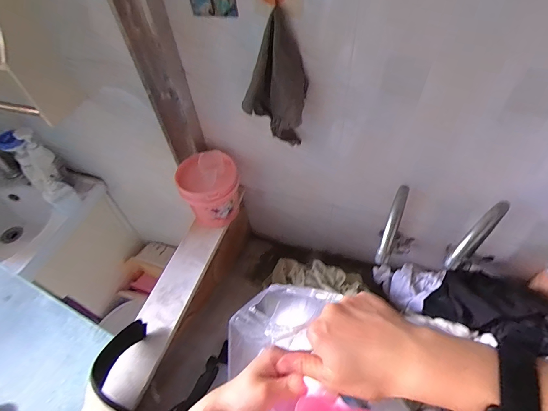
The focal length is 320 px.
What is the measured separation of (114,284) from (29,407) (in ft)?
2.275

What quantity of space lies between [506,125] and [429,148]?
0.415 ft

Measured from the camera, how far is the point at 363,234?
30.06 inches

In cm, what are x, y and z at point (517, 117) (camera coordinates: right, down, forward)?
(41.8, -15.0, 53.4)

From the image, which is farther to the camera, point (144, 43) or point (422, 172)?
point (422, 172)

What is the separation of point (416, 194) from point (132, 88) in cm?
74.7

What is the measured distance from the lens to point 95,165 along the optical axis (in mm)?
967

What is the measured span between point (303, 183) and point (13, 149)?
2.446ft

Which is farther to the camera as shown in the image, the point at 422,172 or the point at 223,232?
the point at 223,232

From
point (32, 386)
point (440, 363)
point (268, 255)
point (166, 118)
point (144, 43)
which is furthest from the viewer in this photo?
point (268, 255)

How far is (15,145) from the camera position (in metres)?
0.808

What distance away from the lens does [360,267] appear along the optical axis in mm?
850

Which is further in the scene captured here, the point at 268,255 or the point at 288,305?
the point at 268,255

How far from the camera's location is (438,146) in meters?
0.591

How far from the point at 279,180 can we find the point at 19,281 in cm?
48.8

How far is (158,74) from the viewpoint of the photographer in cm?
56.7

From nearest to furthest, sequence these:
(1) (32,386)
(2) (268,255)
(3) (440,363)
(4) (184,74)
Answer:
(3) (440,363), (1) (32,386), (4) (184,74), (2) (268,255)

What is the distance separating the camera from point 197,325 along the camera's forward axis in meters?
0.703

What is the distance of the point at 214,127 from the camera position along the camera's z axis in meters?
0.670

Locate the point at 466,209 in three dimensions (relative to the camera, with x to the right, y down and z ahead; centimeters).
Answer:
(39.0, 0.9, 63.0)

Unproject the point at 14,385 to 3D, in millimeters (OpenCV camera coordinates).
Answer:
(-334, 232, 413)

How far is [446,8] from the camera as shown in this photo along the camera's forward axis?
473 mm

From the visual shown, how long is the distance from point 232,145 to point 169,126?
0.135 metres
